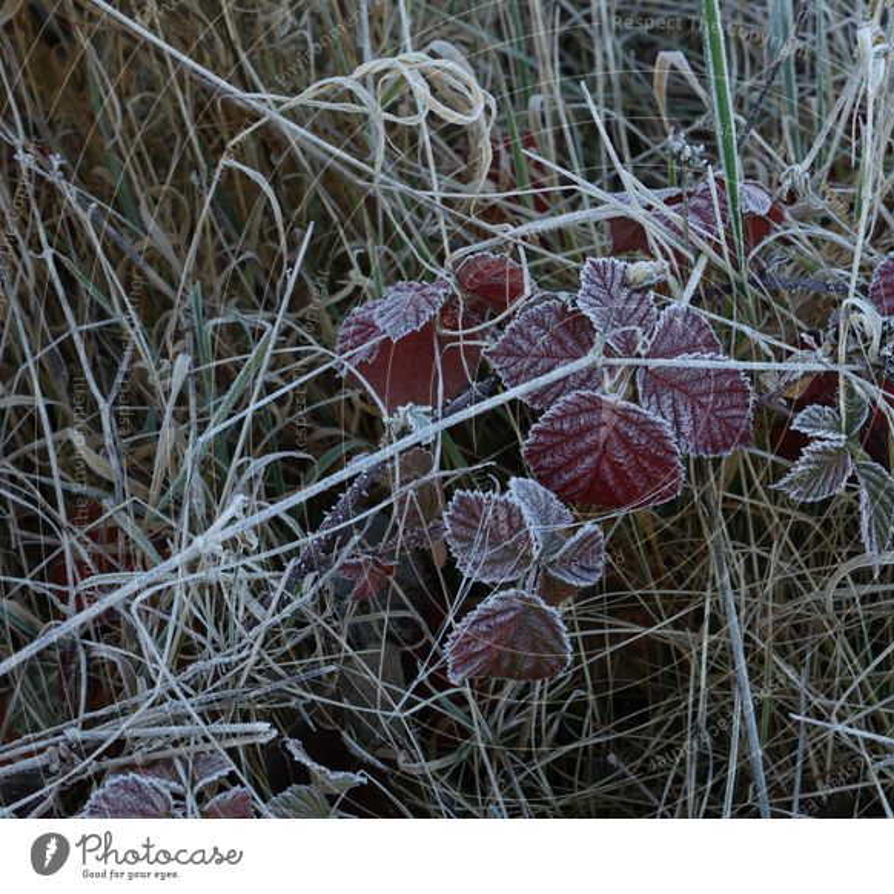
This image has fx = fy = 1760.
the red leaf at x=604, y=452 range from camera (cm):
56.1
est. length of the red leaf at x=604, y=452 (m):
0.050
